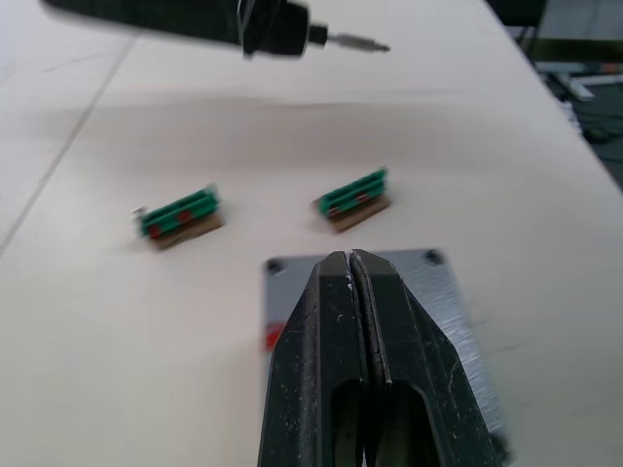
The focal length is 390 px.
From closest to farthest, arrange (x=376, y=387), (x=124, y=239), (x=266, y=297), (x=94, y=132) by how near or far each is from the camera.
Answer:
(x=376, y=387) < (x=266, y=297) < (x=124, y=239) < (x=94, y=132)

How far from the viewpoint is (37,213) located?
0.754ft

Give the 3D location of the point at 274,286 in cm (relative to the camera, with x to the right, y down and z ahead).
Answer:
(-1.4, 1.9, 14.0)

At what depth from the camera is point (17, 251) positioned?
212 millimetres

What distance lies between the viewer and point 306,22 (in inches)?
8.62

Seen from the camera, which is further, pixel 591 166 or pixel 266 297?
pixel 591 166

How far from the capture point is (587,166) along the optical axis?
0.831ft

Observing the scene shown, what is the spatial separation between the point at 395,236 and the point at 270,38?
13.3 cm

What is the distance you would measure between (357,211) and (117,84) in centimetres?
24.2

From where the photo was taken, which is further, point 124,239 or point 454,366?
point 124,239

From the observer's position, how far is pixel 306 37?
227 mm

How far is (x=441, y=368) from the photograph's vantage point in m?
0.060

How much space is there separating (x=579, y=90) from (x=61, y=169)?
1.655 metres

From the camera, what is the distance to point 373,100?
0.970 ft

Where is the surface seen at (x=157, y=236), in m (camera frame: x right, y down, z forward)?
(-0.087, 0.002, 0.214)

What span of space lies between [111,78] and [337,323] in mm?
351

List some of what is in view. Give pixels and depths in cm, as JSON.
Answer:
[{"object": "lid", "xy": [449, 320], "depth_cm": 13.0}]

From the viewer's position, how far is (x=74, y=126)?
11.19 inches
